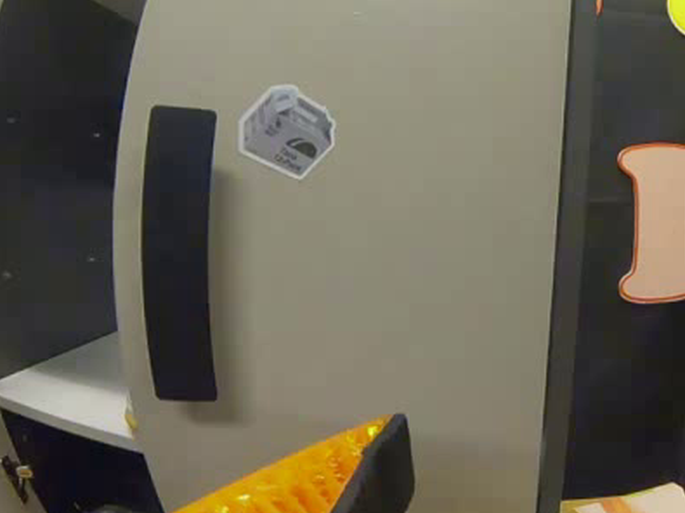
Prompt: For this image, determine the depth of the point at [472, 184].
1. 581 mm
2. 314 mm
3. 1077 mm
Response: 2

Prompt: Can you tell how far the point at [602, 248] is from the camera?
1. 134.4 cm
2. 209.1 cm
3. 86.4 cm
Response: 3

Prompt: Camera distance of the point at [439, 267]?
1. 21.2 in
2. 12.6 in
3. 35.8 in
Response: 2

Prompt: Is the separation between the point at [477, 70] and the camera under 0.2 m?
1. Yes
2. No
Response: 2

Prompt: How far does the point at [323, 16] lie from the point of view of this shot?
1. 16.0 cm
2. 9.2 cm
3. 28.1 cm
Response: 3

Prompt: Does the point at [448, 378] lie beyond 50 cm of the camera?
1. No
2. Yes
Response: 1

